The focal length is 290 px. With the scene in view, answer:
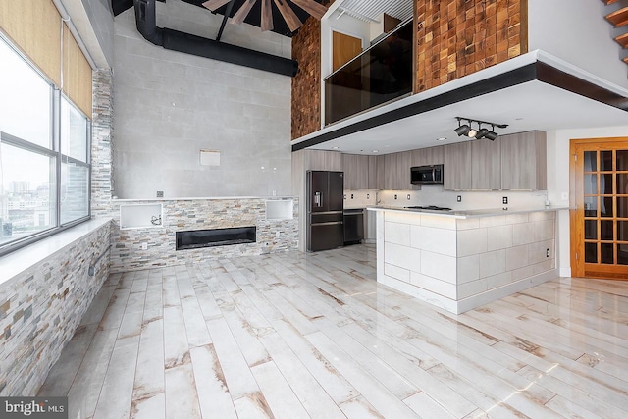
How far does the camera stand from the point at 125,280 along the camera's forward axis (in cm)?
471

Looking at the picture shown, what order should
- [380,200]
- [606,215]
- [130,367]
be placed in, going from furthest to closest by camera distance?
[380,200] → [606,215] → [130,367]

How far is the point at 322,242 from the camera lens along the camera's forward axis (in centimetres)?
684

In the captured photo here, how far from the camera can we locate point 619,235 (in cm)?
461

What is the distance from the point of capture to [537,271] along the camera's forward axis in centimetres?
436

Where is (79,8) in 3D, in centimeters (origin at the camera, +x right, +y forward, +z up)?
(-251, 315, 215)

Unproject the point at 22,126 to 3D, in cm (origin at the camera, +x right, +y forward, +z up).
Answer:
(-235, 237, 67)

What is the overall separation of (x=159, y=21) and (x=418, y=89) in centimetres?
543

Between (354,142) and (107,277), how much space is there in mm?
5004

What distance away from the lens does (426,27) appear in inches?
137

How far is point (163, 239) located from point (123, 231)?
66cm

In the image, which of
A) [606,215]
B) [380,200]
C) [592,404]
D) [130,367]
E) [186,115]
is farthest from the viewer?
[380,200]

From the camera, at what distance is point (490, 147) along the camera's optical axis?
5.32 meters

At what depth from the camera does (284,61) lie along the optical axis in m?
6.76

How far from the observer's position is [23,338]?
1889 millimetres

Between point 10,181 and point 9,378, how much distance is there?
139 cm

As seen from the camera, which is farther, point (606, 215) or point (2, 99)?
point (606, 215)

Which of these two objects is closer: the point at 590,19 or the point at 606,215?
the point at 590,19

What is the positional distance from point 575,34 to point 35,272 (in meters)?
5.01

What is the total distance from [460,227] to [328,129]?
3119 mm

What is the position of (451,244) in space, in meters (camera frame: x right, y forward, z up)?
(1.60, 3.41, -0.41)

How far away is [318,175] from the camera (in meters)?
6.74
